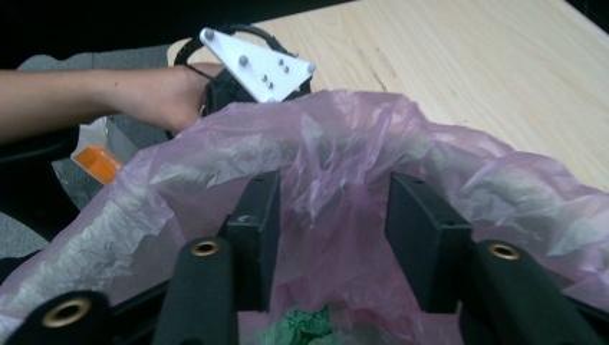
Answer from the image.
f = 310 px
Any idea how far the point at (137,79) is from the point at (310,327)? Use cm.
26.3 centimeters
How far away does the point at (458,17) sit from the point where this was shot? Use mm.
460 millimeters
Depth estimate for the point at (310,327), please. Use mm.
245 millimeters
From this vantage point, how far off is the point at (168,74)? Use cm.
28.4 centimeters
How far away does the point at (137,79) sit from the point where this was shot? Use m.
0.285 meters
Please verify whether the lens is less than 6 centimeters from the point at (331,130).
Nope
